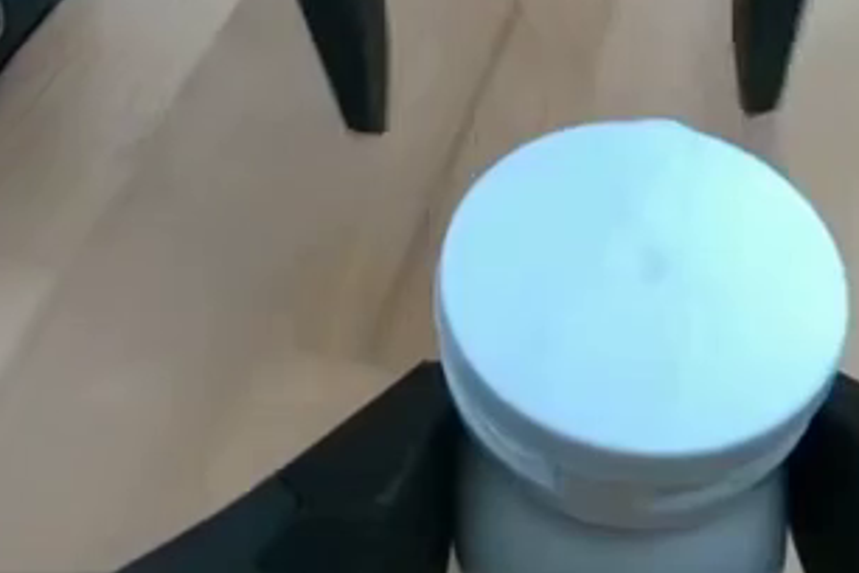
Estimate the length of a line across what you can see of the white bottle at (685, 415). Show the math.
Physical size ≈ 3.1 cm
Opposite edges: (461, 415), (812, 415)
Size in the image = 812 - 461 = 351 px
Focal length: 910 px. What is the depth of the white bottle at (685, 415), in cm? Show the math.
Distance = focal length * physical size / size in the image = 910 * 3.1 / 351 = 8.0 cm
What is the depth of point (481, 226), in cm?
8.7
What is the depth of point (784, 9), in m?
0.123
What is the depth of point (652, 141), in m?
0.094
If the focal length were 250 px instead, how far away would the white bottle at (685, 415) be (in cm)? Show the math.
Distance = focal length * physical size / size in the image = 250 * 3.1 / 351 = 2.2 cm
